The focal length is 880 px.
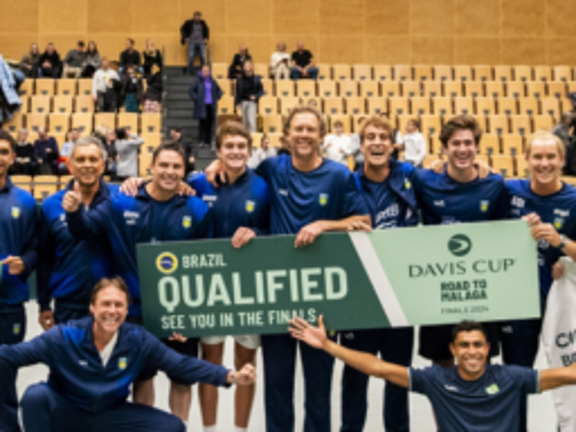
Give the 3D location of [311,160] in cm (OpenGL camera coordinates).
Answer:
(15, 38, -601)

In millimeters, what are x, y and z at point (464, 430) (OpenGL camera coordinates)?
(1048, -1285, -5483)

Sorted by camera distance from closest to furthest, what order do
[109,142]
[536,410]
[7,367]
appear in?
[7,367]
[536,410]
[109,142]

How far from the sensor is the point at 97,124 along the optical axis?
18697mm

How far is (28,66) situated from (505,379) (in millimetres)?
17041

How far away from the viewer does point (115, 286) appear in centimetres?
539

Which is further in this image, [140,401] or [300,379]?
[300,379]

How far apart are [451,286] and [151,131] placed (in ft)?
44.3

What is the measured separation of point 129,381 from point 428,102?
51.9 ft

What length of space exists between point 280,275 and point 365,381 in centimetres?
101

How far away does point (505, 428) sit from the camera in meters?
5.49

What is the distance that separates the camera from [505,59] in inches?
968

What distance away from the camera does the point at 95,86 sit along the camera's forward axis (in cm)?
1926

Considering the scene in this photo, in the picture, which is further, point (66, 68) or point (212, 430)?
point (66, 68)

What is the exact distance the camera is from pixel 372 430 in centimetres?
733

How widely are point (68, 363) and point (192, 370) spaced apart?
2.57 feet

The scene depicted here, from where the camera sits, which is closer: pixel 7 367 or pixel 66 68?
pixel 7 367

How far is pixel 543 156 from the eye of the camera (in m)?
6.03

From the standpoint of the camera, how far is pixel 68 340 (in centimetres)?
547

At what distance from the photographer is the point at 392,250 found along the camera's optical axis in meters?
5.91

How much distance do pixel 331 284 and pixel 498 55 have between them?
66.0ft

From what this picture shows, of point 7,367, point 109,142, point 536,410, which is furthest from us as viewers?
point 109,142

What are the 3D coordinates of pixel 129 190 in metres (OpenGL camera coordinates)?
(-1.08, 0.18, -5.89)
